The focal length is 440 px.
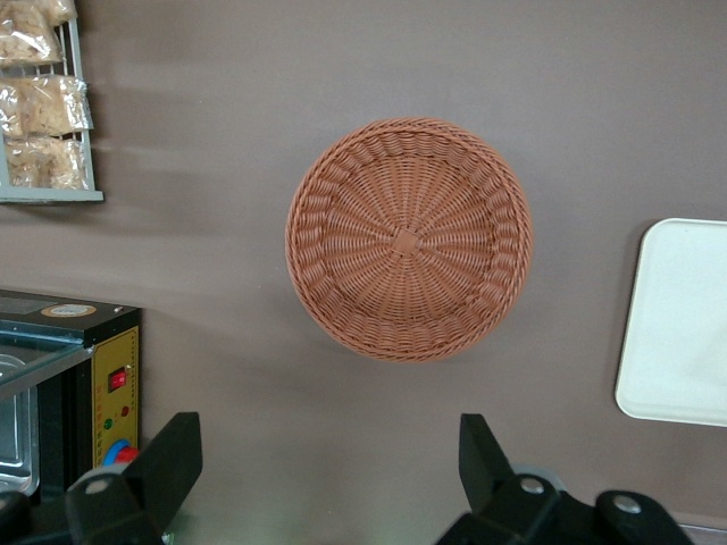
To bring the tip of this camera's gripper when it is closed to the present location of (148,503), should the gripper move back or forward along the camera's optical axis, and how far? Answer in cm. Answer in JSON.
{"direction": "back", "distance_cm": 5.0}

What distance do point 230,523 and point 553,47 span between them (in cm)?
81.0

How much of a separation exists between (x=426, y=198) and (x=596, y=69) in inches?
9.98

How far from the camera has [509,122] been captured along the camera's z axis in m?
0.546

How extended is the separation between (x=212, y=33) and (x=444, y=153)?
1.100ft

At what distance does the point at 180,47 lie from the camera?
56.8 centimetres

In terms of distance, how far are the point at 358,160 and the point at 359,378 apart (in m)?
0.297

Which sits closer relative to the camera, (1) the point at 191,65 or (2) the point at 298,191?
(2) the point at 298,191

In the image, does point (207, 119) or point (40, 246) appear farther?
point (40, 246)

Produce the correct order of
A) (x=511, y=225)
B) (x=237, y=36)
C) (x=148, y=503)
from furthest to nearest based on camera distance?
(x=237, y=36) → (x=511, y=225) → (x=148, y=503)

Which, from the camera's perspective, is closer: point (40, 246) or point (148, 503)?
point (148, 503)

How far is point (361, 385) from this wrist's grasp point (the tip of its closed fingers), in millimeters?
471

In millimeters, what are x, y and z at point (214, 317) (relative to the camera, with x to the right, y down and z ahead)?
(-217, 55, 627)

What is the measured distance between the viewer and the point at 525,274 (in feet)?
1.703

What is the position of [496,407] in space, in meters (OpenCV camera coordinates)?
(0.181, 0.179, 0.611)

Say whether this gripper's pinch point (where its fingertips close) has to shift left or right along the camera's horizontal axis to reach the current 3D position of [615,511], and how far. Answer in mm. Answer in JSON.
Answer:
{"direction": "right", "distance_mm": 65}

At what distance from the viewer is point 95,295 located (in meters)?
0.638

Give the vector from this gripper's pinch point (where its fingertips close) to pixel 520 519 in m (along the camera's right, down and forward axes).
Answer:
(0.044, -0.002, -0.072)

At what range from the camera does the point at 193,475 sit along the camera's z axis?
0.141 metres

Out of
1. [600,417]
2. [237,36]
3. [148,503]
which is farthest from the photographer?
[600,417]

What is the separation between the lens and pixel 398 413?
62.6 centimetres

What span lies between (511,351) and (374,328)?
190 mm

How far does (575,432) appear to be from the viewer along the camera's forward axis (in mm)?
607

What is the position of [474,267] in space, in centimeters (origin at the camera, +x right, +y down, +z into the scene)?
(13.8, -1.4, 56.5)

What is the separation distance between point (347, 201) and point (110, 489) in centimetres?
48.9

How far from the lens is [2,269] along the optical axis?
0.645m

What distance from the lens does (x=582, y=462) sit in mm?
614
